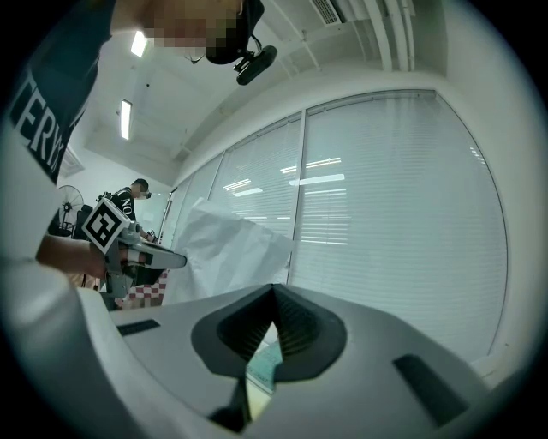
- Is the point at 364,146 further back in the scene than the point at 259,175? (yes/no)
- No.
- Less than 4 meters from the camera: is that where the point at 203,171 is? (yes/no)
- Yes.
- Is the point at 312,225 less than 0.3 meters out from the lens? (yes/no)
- No.
